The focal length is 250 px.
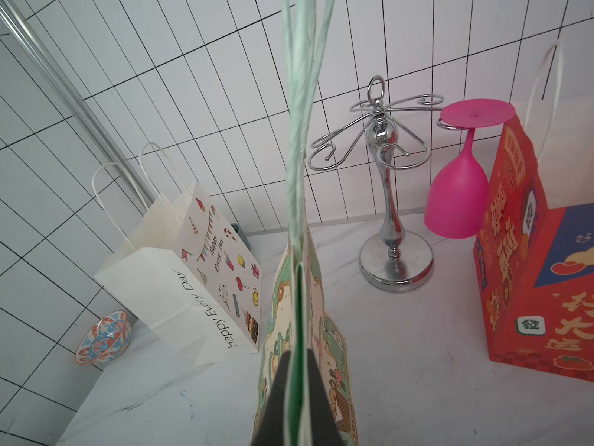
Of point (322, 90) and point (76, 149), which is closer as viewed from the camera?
point (322, 90)

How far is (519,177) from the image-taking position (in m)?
0.28

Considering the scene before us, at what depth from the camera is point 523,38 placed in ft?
1.44

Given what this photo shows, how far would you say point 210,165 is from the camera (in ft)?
2.28

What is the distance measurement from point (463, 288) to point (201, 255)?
526 millimetres

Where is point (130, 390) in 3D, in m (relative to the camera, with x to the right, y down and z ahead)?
(-0.268, 0.252, 0.403)

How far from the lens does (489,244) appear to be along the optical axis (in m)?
0.40

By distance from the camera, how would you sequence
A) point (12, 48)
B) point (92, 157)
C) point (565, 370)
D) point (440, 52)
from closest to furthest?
point (565, 370) < point (440, 52) < point (12, 48) < point (92, 157)

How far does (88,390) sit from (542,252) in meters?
0.78

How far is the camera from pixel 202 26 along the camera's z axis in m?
0.52

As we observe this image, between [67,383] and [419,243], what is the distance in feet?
2.50

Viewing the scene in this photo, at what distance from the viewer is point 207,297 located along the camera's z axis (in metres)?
0.37

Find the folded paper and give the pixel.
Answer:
(301, 301)

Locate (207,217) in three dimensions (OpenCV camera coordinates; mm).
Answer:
(-160, -10, 445)

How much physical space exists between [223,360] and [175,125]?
53.0cm

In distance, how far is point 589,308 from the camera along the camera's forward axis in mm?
253

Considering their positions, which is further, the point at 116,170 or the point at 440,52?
the point at 116,170

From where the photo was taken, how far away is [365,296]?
1.693ft
